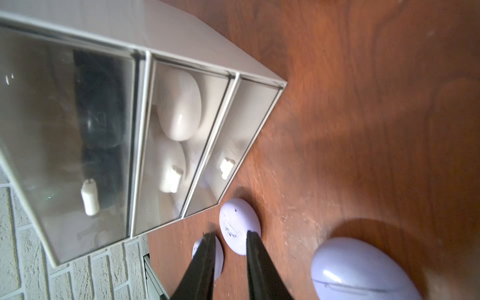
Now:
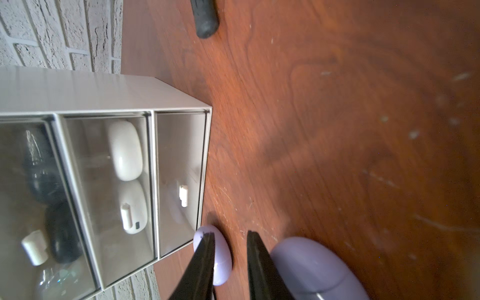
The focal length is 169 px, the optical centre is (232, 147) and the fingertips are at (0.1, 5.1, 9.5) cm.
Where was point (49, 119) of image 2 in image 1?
[137, 56]
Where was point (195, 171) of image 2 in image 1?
[237, 144]
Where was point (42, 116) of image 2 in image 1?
[131, 50]
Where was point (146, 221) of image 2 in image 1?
[182, 183]
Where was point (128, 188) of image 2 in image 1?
[171, 147]
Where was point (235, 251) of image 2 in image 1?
[267, 230]
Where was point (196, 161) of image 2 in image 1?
[243, 135]
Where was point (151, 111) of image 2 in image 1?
[237, 74]
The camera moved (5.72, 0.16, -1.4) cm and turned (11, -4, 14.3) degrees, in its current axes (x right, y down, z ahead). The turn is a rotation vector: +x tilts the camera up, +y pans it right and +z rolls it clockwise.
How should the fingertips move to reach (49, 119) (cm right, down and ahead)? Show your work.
Match in image 1: (137, 56)
Lens distortion: small
With the camera's turn undone = (137, 56) rotated by (-11, 4, -14.3) degrees = (144, 118)
Parallax in x = 144 - 49 = 95 px
Pixels from centre = 144 - 232 = -88 px
Depth = (focal length · move right - pixels from centre · move ahead) / parallax = (169 · 5.72 - (-88) · (-1.4)) / 95 = (966.68 - 123.2) / 95 = 843.48 / 95 = 8.9 cm
Right of the camera = (x - centre x) · depth / focal length = (49 - 232) · 8.9 / 169 = -9.6 cm
Down from the camera = (y - centre y) · depth / focal length = (119 - 147) · 8.9 / 169 = -1.5 cm
Offset = (right, down, depth) - fingertips = (-9.6, -1.5, 8.9) - (0.1, 5.1, 9.5) = (-9.7, -6.6, -0.6) cm
If I closed now, would that point be between the fingertips? no
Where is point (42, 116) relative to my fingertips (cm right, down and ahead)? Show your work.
Match in image 1: (131, 50)
Lens distortion: small
With the camera's turn undone = (131, 50) rotated by (-11, 4, -14.3) degrees = (138, 115)
Parallax in x = 138 - 42 = 96 px
Pixels from centre = 138 - 232 = -94 px
Depth = (focal length · move right - pixels from centre · move ahead) / parallax = (169 · 5.72 - (-94) · (-1.4)) / 96 = (966.68 - 131.6) / 96 = 835.08 / 96 = 8.7 cm
Right of the camera = (x - centre x) · depth / focal length = (42 - 232) · 8.7 / 169 = -9.8 cm
Down from the camera = (y - centre y) · depth / focal length = (116 - 147) · 8.7 / 169 = -1.6 cm
Offset = (right, down, depth) - fingertips = (-9.8, -1.6, 8.7) - (0.1, 5.1, 9.5) = (-9.9, -6.7, -0.8) cm
If I closed now, would that point be between the fingertips? no
